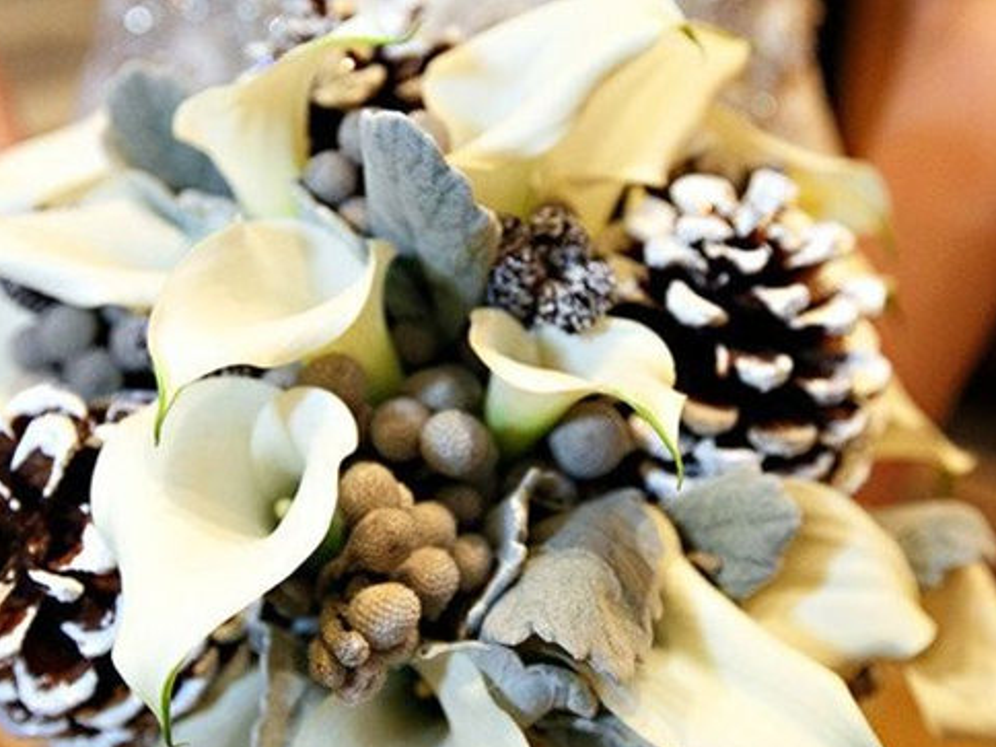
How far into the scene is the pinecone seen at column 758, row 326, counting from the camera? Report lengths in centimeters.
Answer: 48.5 cm
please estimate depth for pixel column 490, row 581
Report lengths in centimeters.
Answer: 46.4 cm
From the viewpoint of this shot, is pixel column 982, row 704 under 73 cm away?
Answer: yes
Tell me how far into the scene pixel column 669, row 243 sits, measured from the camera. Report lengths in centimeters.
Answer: 48.9 cm
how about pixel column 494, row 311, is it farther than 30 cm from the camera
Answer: yes
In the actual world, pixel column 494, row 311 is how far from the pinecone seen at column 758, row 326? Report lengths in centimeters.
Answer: 6.1 cm
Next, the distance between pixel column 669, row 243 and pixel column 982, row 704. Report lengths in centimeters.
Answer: 16.3 cm
